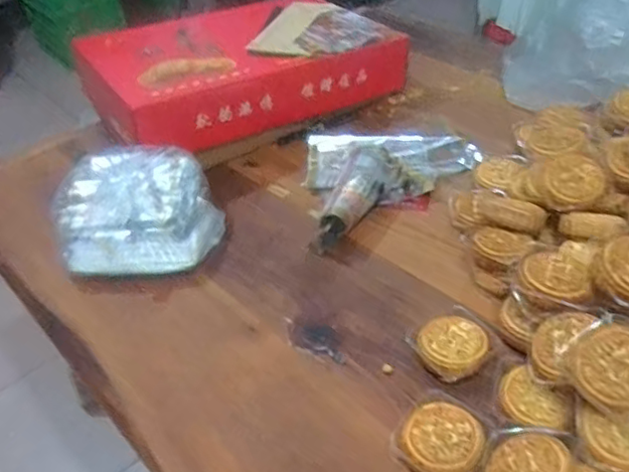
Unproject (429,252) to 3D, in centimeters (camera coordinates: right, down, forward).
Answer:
(13.8, 1.9, 75.5)

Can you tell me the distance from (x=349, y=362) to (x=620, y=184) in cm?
35.4

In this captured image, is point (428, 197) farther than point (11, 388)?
No

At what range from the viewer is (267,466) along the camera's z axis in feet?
1.830

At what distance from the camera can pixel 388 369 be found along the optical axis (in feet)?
2.035

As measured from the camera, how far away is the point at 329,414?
1.946ft

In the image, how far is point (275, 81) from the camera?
91.9cm

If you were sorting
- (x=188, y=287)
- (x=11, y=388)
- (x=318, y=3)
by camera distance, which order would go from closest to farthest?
(x=188, y=287) → (x=318, y=3) → (x=11, y=388)

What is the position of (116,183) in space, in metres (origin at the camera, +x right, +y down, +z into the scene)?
(-0.248, -0.066, 0.784)

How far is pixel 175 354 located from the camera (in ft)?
2.192

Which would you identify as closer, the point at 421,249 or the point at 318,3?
the point at 421,249

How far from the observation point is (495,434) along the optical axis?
53.3 centimetres

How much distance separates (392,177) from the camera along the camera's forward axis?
2.726 feet

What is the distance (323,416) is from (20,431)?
112.2cm

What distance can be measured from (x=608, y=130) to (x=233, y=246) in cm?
49.8

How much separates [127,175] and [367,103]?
420 mm

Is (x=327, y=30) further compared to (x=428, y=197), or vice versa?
(x=327, y=30)

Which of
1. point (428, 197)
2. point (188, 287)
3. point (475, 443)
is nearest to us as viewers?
point (475, 443)

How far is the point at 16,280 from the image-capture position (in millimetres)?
772

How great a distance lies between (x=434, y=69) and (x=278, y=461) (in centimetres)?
76.0

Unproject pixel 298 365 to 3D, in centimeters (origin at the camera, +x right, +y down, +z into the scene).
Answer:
(-1.6, 13.2, 63.9)

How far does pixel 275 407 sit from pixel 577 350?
27.9 cm

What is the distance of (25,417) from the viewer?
4.802ft
